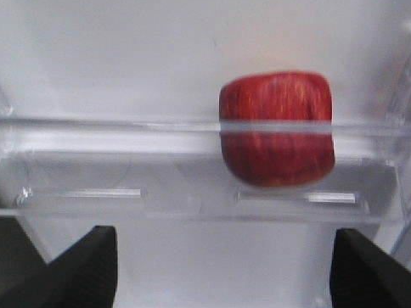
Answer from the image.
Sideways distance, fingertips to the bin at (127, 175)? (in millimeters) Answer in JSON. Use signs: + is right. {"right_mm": -69}
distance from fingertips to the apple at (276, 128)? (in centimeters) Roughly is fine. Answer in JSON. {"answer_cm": 9}
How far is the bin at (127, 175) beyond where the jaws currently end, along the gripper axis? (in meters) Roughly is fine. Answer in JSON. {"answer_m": 0.17}
